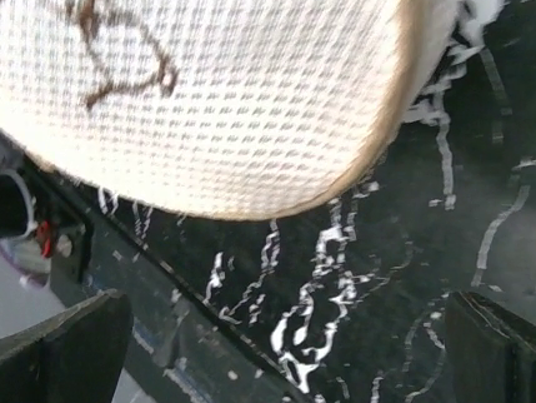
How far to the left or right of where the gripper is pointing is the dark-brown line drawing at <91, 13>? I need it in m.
0.051 meters left
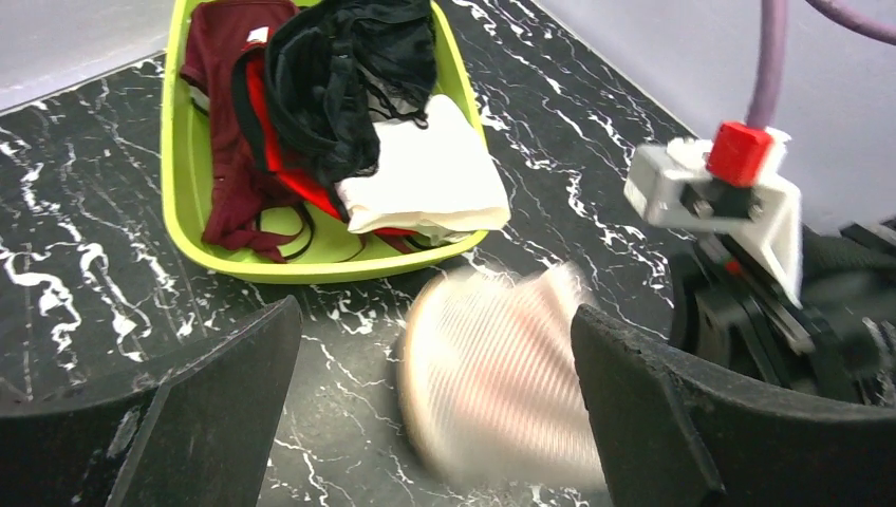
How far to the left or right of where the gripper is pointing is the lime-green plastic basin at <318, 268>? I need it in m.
0.092 meters left
